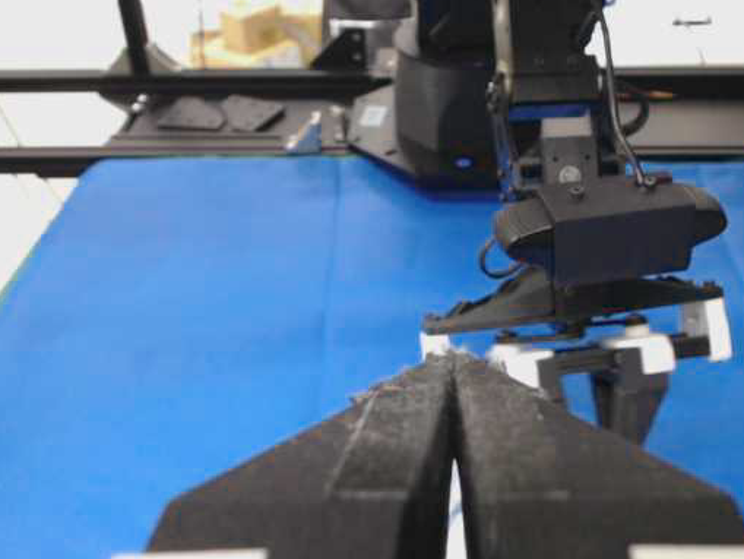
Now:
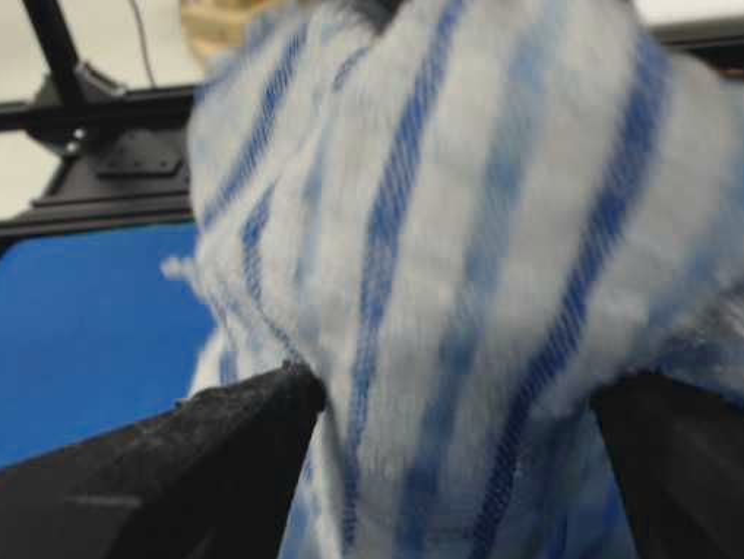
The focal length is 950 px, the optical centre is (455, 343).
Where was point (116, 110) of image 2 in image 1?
[174, 82]
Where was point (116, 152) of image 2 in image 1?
[173, 112]
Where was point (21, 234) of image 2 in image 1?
[105, 155]
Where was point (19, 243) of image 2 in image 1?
[102, 161]
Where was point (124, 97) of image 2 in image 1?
[182, 73]
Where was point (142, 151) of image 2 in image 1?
[194, 112]
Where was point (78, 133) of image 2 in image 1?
[141, 98]
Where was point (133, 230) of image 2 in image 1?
[191, 160]
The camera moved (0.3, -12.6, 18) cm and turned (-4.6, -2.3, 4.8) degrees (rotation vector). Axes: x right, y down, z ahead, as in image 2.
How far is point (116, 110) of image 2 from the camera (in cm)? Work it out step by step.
Same point in image 1: (174, 82)
Lens distortion: small
With the camera's turn undone = (174, 82) rotated by (4.6, 2.3, -4.8) degrees = (184, 25)
Shift in y = 25 − 110 = -85 px
Pixels from centre = 25 − 343 = -318 px
Depth = (focal length × move down − pixels from centre × move ahead) / shift = (950 × (-12.6) − (-318) × 18) / (-85) = (-11970 − (-5724)) / (-85) = -6246 / (-85) = 73.5 cm
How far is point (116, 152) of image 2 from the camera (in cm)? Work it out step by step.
Same point in image 1: (173, 112)
Lens distortion: small
With the camera's turn undone = (173, 112) rotated by (4.6, 2.3, -4.8) degrees = (187, 56)
Shift in y = 56 − 152 = -96 px
Pixels from centre = 56 − 343 = -287 px
Depth = (focal length × move down − pixels from centre × move ahead) / shift = (950 × (-12.6) − (-287) × 18) / (-96) = (-11970 − (-5166)) / (-96) = -6804 / (-96) = 70.9 cm
